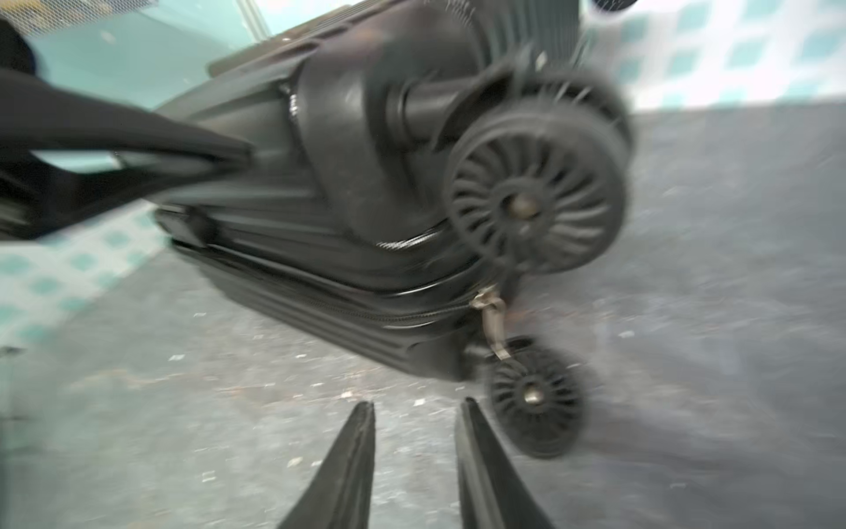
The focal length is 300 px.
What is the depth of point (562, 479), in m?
0.173
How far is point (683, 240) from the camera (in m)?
0.259
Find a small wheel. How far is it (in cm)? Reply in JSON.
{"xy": [533, 388], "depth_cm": 18.7}
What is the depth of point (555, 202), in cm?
8.9
